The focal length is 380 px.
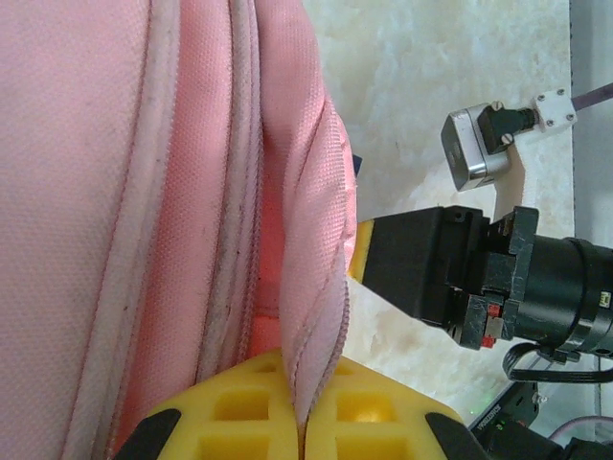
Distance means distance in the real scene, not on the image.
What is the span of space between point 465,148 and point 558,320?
0.097 metres

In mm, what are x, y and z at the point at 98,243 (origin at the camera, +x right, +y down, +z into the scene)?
(-40, 2, 74)

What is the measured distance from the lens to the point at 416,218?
19.5 centimetres

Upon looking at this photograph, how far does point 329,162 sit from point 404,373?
307 mm

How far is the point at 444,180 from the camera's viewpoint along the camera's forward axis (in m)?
0.333

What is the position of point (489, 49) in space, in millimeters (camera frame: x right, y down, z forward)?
(177, -171, 347)

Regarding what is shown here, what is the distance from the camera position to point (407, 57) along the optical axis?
289mm

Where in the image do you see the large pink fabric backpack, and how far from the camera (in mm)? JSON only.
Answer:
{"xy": [144, 192], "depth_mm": 79}

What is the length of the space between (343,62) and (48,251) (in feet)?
0.771

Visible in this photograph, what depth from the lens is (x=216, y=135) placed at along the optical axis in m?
0.086

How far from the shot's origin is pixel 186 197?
0.086 meters

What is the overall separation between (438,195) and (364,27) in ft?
0.495

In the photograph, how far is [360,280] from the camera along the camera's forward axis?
7.95 inches

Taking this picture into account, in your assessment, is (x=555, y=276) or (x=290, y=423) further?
(x=555, y=276)

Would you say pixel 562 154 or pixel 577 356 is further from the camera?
pixel 562 154

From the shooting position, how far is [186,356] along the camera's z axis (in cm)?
8.7

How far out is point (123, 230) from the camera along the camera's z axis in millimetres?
77
